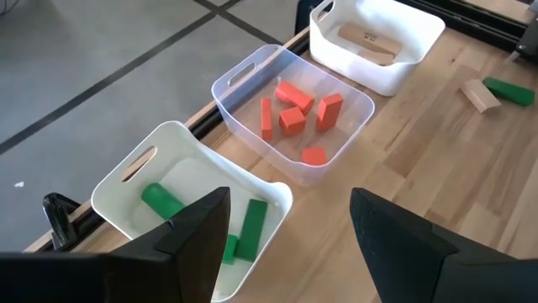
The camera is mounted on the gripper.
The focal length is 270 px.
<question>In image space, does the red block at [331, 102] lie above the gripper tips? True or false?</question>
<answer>True.</answer>
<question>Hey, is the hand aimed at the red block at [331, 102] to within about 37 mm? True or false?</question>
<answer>False</answer>
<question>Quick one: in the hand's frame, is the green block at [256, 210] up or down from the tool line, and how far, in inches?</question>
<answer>For the arm to point straight at the green block at [256, 210], its up/down shift in the gripper's own frame is 5.3 in down.</answer>
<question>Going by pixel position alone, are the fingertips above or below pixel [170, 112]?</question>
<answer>The fingertips appear below pixel [170, 112] in the image.</answer>
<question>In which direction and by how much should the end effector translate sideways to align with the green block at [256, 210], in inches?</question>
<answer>Close to 1.2 in to the left.</answer>
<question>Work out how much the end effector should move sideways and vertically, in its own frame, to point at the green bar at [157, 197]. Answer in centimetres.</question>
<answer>To line the gripper up with the green bar at [157, 197] in its own frame, it should move 15.9 cm to the left and 11.8 cm down.</answer>
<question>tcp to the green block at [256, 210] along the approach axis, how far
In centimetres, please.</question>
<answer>Roughly 20.9 cm.</answer>
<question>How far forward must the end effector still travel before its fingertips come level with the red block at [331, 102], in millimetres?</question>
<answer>Roughly 290 mm.</answer>
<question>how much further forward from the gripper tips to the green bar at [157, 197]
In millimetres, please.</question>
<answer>216 mm from the fingertips.</answer>
